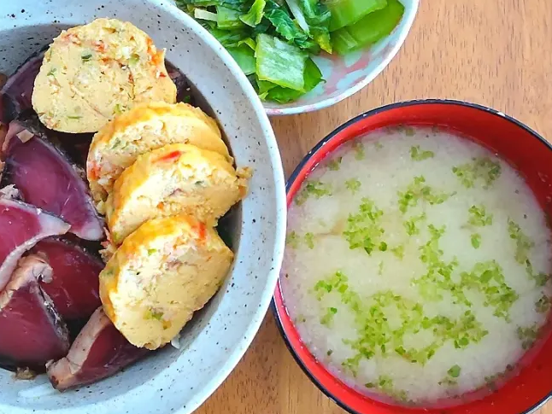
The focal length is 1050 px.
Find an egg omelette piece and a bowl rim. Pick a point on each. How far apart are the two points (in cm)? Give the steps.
Egg omelette piece: at (99, 75), depth ≈ 36.7 cm
Bowl rim: at (231, 353), depth ≈ 34.9 cm
Gap across the image ≈ 10.4 cm
Depth gap = 36.7 - 34.9 = 1.8 cm
Distance = √(gap across the image² + depth gap²) = √(10.4² + 1.8²) = 10.6 cm
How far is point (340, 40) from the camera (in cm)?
45.5
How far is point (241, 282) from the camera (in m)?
0.362
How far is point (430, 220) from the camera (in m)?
0.438
